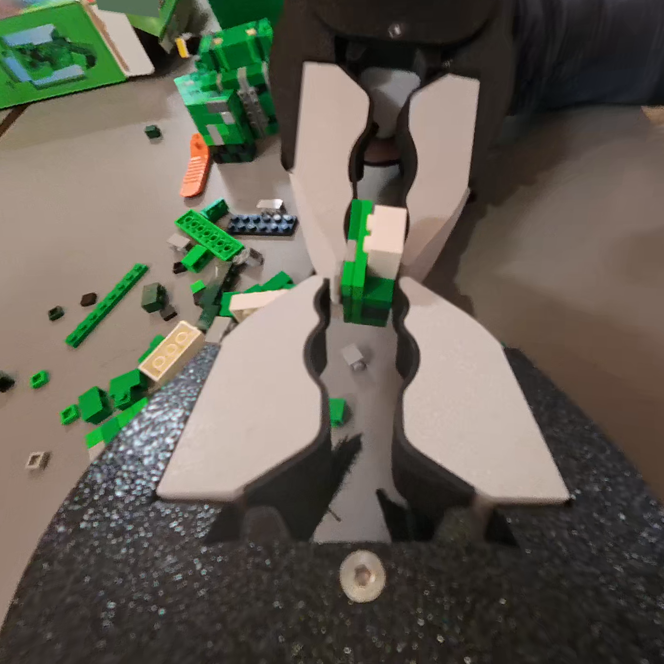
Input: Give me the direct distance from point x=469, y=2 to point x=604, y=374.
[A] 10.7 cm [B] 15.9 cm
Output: [B]
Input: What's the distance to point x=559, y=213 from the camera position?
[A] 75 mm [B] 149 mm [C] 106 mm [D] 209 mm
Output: [D]
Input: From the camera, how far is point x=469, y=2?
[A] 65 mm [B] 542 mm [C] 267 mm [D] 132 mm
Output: [D]
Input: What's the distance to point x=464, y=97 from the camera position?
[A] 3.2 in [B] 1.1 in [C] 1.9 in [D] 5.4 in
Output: [D]
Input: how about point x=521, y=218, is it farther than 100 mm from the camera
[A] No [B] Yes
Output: [B]
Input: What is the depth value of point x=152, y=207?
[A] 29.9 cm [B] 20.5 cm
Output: [A]
